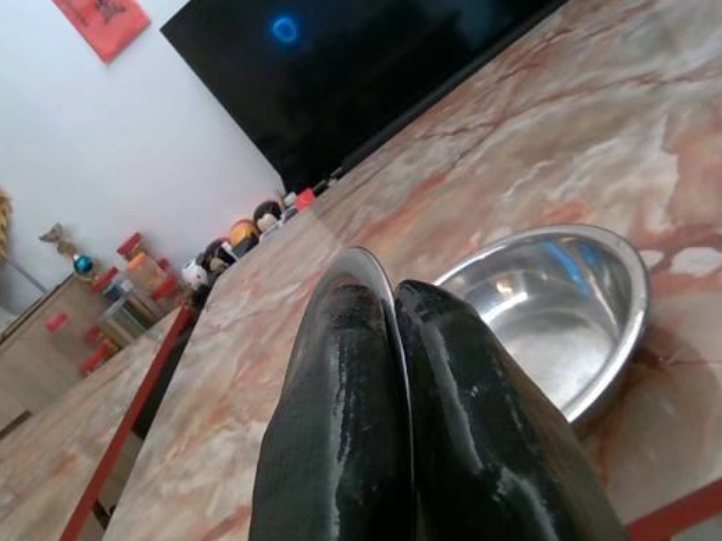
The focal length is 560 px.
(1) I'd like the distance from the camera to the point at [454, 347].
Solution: Estimated at 7.0 centimetres.
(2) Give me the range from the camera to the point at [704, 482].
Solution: Depth: 23.3 centimetres.
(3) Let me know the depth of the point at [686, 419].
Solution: Approximately 25.6 centimetres.
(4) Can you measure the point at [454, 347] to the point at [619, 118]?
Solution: About 51.6 centimetres, straight-line.
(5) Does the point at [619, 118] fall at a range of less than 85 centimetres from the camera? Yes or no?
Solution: yes
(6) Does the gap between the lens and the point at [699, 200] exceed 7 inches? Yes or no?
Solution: yes
